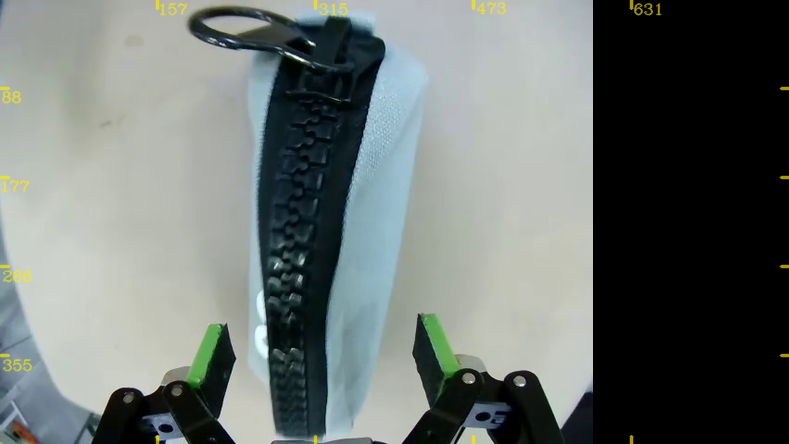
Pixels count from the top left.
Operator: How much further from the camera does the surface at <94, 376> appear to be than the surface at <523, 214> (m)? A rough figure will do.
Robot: about 0.10 m
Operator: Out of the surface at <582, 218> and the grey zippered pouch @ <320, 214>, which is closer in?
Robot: the grey zippered pouch @ <320, 214>
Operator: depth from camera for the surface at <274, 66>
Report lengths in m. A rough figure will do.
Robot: about 0.10 m
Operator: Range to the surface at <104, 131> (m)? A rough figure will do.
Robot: about 0.20 m
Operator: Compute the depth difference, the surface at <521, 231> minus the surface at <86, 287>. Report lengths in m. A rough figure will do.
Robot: about -0.06 m
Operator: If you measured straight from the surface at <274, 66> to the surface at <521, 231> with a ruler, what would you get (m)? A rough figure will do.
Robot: about 0.18 m
